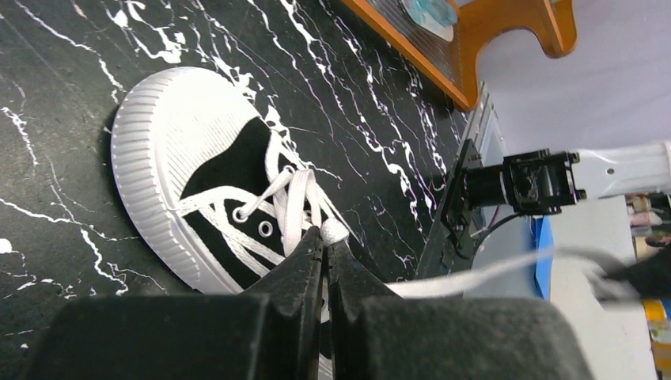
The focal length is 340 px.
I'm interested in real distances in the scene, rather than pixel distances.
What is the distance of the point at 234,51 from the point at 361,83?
0.157 metres

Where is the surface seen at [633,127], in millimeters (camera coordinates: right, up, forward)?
(575, 124, 638)

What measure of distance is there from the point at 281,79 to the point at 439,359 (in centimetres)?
27.5

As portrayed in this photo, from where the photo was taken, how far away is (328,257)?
0.110 meters

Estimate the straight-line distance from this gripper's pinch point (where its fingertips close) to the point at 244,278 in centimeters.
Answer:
6.0

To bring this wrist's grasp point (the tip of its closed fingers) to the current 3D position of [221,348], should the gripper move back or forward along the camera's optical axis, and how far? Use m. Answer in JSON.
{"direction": "back", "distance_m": 0.119}

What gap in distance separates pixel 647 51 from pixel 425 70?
0.419 metres

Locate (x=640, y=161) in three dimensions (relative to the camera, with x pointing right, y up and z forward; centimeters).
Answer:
(34.7, 3.6, 37.7)

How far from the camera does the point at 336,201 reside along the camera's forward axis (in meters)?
0.307

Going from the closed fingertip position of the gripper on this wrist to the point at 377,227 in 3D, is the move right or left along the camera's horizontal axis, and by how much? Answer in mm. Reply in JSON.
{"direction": "right", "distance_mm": 52}

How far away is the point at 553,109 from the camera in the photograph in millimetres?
678

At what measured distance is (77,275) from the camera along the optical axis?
6.28 inches

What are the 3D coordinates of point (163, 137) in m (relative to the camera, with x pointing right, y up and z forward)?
(-0.078, 0.026, 0.161)

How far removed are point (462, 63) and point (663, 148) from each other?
289 millimetres

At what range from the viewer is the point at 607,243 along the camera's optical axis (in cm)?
236.1

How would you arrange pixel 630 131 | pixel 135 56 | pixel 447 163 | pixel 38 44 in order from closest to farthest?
pixel 38 44 → pixel 135 56 → pixel 447 163 → pixel 630 131

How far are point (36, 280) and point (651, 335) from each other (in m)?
2.784

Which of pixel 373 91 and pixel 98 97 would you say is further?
pixel 373 91

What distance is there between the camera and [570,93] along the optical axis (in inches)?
25.39

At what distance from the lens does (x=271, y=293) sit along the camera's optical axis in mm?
78

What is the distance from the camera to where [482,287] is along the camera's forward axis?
54.5 cm

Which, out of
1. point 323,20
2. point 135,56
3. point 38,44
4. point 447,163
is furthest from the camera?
point 447,163

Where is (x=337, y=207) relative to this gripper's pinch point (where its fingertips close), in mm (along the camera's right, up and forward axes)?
(10, 5, 158)

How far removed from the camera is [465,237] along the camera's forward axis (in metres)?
0.507

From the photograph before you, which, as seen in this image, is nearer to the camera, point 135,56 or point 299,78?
point 135,56

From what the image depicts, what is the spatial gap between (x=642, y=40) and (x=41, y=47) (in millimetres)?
771

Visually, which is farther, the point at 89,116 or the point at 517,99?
the point at 517,99
